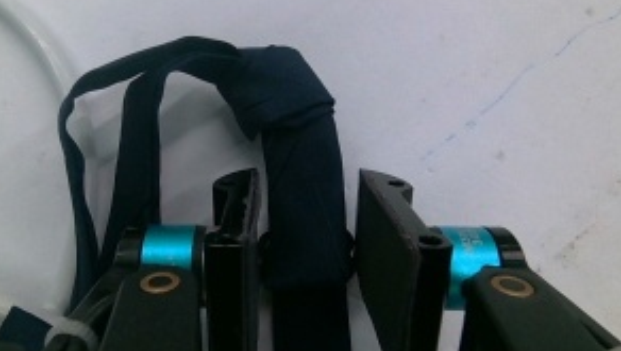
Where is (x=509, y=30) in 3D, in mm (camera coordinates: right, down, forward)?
(53, -39, 131)

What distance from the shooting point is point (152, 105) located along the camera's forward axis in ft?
0.289

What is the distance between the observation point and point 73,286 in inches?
4.05

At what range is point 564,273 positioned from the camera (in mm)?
119

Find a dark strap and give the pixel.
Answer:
[300,196]

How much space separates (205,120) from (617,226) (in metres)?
0.107

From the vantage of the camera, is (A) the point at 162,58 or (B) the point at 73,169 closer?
(A) the point at 162,58

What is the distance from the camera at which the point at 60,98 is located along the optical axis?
0.111 meters

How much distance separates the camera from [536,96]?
12.8cm

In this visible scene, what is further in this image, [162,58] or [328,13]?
[328,13]

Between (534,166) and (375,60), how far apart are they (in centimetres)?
4.9

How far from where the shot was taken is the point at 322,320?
90mm

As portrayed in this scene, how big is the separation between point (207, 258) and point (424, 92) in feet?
0.257

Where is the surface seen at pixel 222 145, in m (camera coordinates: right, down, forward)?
(-0.022, -0.007, 0.115)

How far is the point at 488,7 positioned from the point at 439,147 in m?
0.043

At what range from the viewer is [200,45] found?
0.088m

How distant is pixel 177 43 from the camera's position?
3.54 inches
